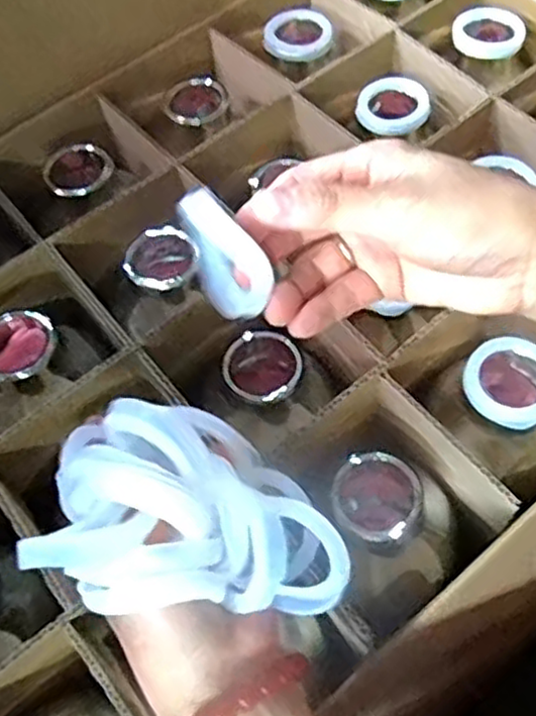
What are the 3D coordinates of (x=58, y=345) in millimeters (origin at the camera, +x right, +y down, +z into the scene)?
(-140, -8, 507)

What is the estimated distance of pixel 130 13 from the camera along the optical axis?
613 mm

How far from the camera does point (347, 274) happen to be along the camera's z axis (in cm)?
34.1

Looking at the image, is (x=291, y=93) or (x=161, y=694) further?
(x=291, y=93)

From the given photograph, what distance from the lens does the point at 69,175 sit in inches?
22.80

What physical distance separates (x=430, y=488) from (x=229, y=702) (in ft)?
0.753

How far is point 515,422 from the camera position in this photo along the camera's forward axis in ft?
1.507

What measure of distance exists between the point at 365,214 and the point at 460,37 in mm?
408

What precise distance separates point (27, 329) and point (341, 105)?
31.8cm

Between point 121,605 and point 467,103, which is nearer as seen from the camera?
point 121,605

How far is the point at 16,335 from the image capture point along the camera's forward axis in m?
0.515

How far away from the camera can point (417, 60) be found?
0.617 m

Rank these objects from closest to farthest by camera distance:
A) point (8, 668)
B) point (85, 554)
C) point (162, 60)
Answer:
point (85, 554), point (8, 668), point (162, 60)

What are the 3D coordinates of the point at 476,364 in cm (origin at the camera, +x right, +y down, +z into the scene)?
(13.0, 0.3, 47.0)

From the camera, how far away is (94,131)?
0.634 m

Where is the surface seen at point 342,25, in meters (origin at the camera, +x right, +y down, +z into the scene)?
(0.068, -0.302, 0.676)

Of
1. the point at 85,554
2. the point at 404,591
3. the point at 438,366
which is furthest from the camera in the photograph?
the point at 438,366

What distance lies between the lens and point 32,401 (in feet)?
1.649

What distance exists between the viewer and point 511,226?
0.293 meters

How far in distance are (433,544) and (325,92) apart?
384 millimetres

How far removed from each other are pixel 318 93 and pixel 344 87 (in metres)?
0.023

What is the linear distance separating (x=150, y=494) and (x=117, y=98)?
43.8cm

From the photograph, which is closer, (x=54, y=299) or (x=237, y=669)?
(x=237, y=669)
